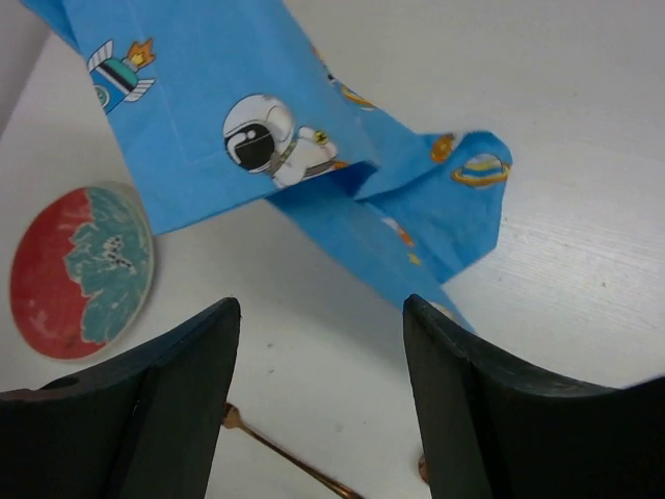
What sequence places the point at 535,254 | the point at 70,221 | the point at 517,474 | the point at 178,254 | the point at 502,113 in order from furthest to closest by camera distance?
the point at 70,221, the point at 178,254, the point at 502,113, the point at 535,254, the point at 517,474

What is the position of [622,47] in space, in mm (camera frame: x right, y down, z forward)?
(287, -204, 404)

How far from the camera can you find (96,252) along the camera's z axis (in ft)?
1.679

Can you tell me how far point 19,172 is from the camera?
0.586m

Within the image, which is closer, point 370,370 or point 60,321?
point 370,370

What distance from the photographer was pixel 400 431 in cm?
38.7

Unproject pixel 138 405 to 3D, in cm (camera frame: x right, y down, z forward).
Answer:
(-3.6, 2.8, 7.5)

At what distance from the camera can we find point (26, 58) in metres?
0.636

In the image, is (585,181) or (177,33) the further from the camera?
(585,181)

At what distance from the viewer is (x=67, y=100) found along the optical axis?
0.590 m

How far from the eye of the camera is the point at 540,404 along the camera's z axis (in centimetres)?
5.1

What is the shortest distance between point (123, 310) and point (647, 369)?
0.532m

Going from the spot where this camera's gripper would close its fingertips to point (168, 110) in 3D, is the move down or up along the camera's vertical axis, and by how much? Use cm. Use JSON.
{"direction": "up", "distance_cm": 9.6}

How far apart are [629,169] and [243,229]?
1.293ft

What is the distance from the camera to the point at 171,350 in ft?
0.312

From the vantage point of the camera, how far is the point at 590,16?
42.0 cm

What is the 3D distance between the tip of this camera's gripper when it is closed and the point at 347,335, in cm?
27.7

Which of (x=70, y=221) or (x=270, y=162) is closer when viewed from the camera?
(x=270, y=162)

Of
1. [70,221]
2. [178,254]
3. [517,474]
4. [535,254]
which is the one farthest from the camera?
[70,221]

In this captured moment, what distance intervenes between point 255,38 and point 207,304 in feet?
1.032

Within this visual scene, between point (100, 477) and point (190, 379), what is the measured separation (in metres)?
0.036

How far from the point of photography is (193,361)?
0.338 ft

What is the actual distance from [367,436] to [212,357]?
0.319 metres

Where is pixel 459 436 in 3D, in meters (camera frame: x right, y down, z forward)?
(0.026, 0.038, 0.084)

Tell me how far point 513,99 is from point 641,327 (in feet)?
0.813

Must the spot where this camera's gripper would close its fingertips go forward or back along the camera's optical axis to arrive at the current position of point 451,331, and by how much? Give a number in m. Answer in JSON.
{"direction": "back", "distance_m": 0.042}

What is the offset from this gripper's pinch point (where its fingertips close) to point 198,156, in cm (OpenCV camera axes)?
(-6.8, -7.1, 7.3)
